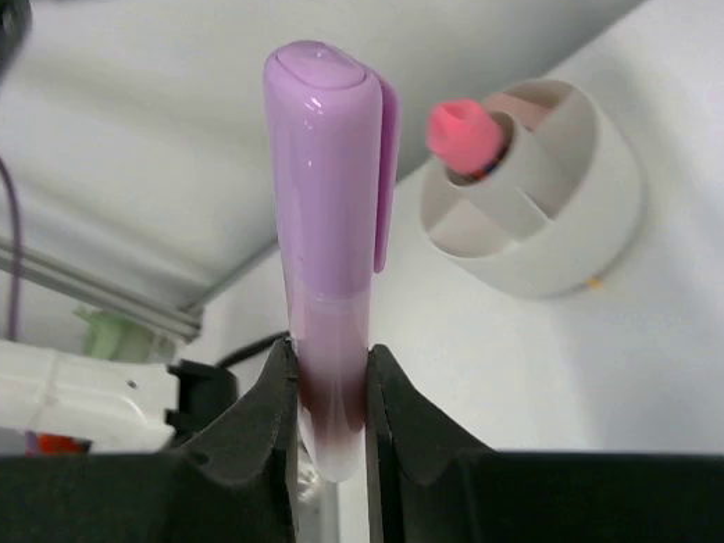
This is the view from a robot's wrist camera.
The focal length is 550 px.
Q1. Next: depth of the surface at (382, 277) minus depth of the surface at (637, 535). Use inches.
A1. 21.8 inches

Q2. The surface at (318, 403) is how far from the camera? Use inches.
A2. 4.9 inches

Q3. Say the depth of the surface at (253, 43). Use inches.
A3. 22.9 inches

Q4. Which one's nearer, the surface at (507, 377) or the surface at (530, 70)?
A4. The surface at (507, 377)

Q5. need distance the surface at (253, 43) to the surface at (530, 70)
Use inches.
A5. 12.1 inches

Q6. what's the real distance the surface at (382, 277) to the surface at (637, 535)
Use inches.
A6. 21.8 inches

